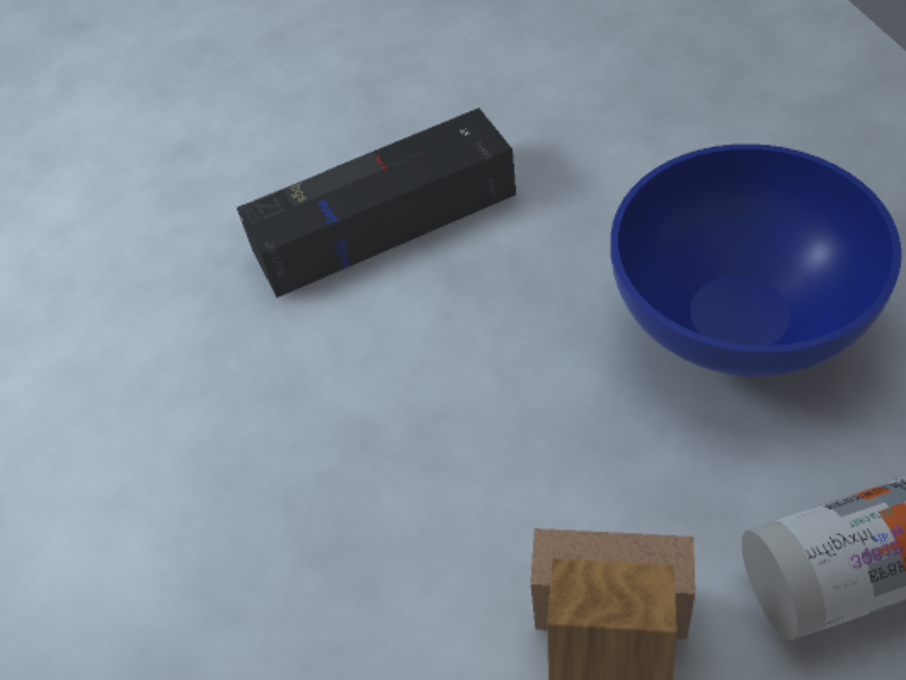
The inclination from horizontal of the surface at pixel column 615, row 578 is 20 degrees.
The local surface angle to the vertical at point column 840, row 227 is 28 degrees.
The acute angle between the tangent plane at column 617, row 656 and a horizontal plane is 70 degrees.
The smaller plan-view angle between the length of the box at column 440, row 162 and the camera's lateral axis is 26 degrees.
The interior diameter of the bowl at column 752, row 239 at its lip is 15.6 cm.
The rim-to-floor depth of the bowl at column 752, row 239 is 6.7 cm.
